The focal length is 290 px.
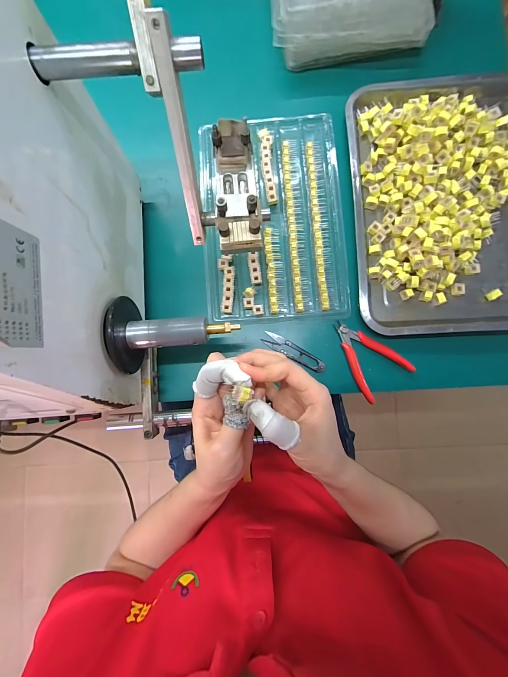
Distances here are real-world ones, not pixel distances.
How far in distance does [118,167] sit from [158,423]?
327 mm

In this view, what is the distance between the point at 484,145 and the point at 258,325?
41.5cm

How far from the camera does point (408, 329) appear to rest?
40.3cm

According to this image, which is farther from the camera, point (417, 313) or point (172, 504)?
point (417, 313)

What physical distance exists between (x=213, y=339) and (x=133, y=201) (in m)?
0.22

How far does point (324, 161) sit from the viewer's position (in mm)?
446

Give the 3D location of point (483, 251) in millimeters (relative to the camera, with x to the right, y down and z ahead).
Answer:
(337, -128, 427)

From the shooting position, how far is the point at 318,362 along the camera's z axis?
43.0 cm

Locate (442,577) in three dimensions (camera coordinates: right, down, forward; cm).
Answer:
(16.2, 20.5, 24.9)

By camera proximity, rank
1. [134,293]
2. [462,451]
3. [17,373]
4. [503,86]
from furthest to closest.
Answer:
1. [462,451]
2. [503,86]
3. [134,293]
4. [17,373]

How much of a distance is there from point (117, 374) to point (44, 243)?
0.15 metres

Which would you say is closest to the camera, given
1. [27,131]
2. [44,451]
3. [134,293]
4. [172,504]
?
[27,131]

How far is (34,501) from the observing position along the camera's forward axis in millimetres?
1119

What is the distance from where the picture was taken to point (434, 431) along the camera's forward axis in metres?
1.41

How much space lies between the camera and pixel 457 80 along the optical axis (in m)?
0.43

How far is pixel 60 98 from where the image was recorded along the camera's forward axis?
0.828 ft

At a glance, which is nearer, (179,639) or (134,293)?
(179,639)

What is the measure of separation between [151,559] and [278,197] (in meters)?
0.51

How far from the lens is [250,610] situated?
0.23 metres

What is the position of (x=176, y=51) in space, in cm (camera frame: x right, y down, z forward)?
(-5.9, -21.8, 22.1)

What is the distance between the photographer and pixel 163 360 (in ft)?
1.40

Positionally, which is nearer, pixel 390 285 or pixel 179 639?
pixel 179 639

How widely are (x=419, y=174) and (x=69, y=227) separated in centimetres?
44.3
